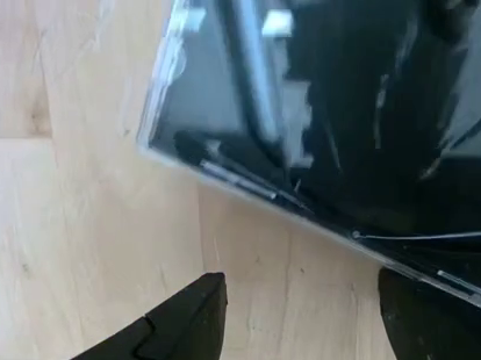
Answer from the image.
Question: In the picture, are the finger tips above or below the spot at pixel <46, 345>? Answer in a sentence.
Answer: In the picture, the finger tips are above the spot at pixel <46, 345>.

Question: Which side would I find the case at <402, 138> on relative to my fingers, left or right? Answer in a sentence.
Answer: Aligning the TCP with the case at <402, 138> requires a shift to the right.

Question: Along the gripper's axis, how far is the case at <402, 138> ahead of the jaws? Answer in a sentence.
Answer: In the gripper's forward direction, the gap from the tips to the case at <402, 138> measures 0.8 cm.

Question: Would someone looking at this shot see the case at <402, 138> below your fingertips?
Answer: No.

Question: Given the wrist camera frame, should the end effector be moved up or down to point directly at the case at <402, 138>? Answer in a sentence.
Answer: Pointing the TCP at the case at <402, 138> means moving it in the image up.

